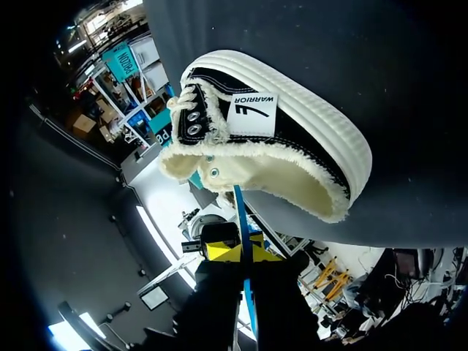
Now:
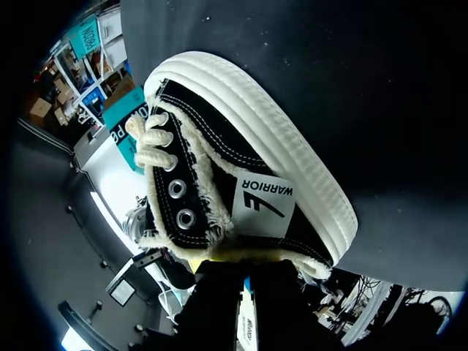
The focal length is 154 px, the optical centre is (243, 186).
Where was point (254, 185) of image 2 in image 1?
[243, 100]
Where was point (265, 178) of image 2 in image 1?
[250, 94]
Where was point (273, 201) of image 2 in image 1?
[257, 106]
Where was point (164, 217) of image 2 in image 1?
[180, 132]
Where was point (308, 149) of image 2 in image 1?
[289, 80]
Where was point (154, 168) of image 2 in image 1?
[181, 110]
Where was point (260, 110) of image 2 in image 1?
[249, 65]
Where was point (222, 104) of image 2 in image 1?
[225, 68]
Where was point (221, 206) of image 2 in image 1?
[220, 117]
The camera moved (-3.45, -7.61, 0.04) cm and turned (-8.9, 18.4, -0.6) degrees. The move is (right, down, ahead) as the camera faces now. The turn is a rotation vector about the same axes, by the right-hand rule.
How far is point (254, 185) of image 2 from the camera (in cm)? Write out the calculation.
Same point in image 1: (243, 100)
Lens distortion: too large to triangulate
Depth ≈ 8.3 cm
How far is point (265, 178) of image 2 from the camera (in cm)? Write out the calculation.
Same point in image 1: (250, 94)
Lens distortion: too large to triangulate
Depth ≈ 8.3 cm
